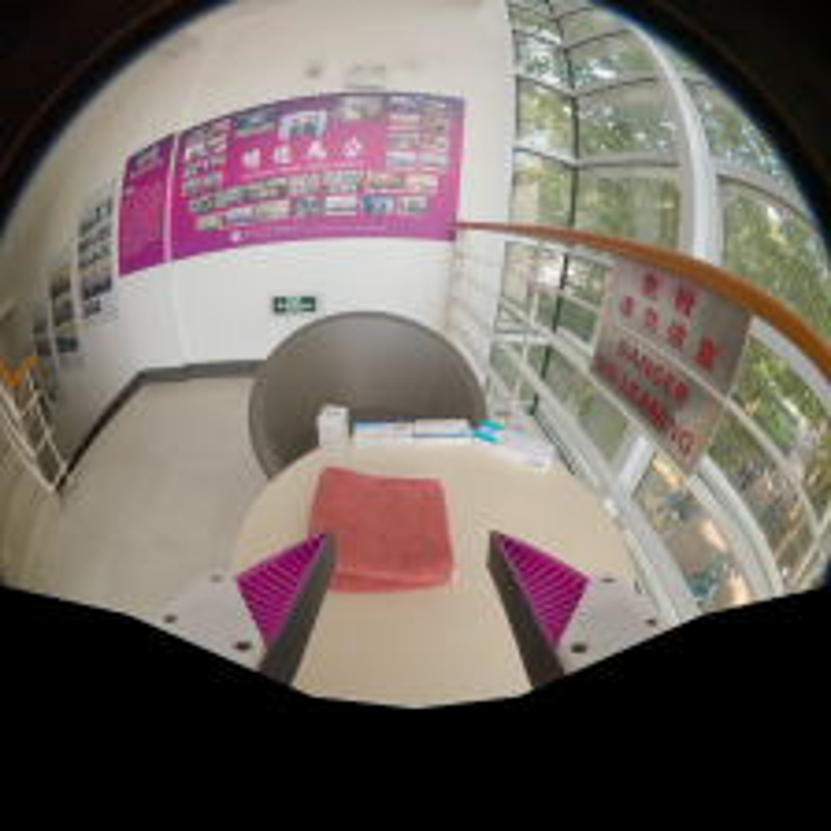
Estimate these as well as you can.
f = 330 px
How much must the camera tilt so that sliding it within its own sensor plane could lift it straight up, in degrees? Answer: 32
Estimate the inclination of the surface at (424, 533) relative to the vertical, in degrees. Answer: 87
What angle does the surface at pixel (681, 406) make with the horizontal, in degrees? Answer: 89
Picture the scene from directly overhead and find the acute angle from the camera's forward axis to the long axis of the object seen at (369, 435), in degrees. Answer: 81
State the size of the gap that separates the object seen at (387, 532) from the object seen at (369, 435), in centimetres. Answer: 11.8
